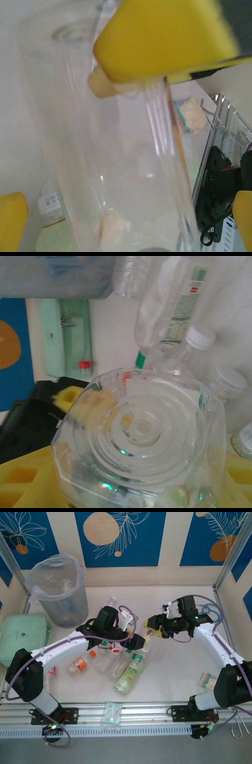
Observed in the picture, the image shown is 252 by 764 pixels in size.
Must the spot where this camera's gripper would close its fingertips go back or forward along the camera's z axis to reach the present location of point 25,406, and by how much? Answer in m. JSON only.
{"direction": "forward", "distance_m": 0.073}

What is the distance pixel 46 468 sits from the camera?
71 millimetres

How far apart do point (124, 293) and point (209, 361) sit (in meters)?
0.18

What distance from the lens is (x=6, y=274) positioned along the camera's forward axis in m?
0.33

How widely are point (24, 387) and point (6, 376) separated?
66 millimetres

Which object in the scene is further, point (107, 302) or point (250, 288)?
point (107, 302)

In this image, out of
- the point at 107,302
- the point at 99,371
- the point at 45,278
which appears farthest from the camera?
the point at 99,371

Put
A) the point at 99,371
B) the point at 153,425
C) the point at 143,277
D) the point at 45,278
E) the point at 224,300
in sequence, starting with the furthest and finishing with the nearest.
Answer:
the point at 99,371, the point at 45,278, the point at 143,277, the point at 224,300, the point at 153,425

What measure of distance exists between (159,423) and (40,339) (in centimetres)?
74.5

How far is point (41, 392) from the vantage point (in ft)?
0.56

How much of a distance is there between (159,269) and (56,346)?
41.6cm

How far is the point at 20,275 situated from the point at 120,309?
19.5 centimetres

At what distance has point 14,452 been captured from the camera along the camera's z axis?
15.6 centimetres

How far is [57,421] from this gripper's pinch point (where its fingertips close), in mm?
119

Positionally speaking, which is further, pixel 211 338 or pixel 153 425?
pixel 211 338

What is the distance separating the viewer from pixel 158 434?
0.241 feet

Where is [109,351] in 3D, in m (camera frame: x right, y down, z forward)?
(-0.039, -0.076, 0.510)

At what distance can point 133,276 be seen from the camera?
319 millimetres

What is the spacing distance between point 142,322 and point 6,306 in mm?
572

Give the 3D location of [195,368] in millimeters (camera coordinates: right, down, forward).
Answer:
(102, -19, 298)

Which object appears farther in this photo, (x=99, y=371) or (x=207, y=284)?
(x=99, y=371)

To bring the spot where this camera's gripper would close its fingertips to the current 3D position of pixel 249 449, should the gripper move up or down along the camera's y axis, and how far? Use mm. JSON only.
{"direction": "down", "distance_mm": 34}

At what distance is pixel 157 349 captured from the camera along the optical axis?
29.5 cm

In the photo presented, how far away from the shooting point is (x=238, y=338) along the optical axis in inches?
9.48

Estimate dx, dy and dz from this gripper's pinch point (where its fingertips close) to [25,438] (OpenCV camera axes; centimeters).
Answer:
(-8.3, 1.1, 7.0)

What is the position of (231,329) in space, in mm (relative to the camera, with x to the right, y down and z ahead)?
(129, -64, 246)

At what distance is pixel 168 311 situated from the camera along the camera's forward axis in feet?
0.85
